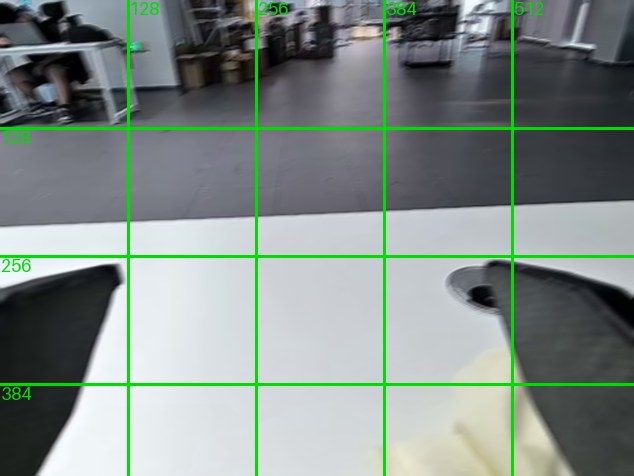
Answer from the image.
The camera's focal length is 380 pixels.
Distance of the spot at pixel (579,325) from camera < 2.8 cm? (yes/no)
no
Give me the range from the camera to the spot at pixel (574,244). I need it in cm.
37.3
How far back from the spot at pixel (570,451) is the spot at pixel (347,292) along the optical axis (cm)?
25.9
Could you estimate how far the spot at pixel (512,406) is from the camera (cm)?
20.8
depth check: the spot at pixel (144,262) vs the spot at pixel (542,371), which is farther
spot at pixel (144,262)
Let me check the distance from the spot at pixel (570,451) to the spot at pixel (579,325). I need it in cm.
2.2
